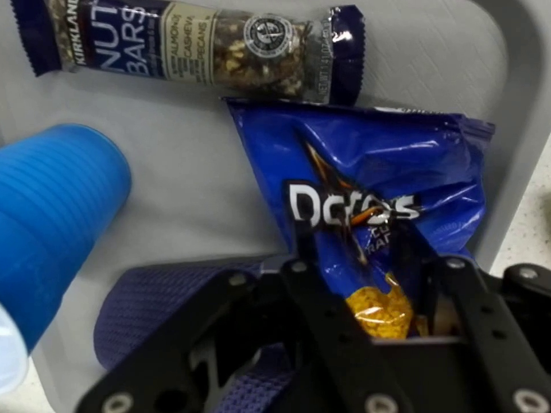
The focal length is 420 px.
(1) Depth to the spot at (334,265), please. Report lengths in mm.
Solution: about 184mm
(2) What is the true 3D distance from the grey tray at pixel (180,190) to the spot at (154,23) in mm?
Solution: about 97mm
(3) Estimate the camera's range to the spot at (85,233). Report lengths in mm.
Solution: about 198mm
(4) Between the spot at (73,293) and the grey tray at pixel (180,190), which is at greater depth?
Solution: the spot at (73,293)
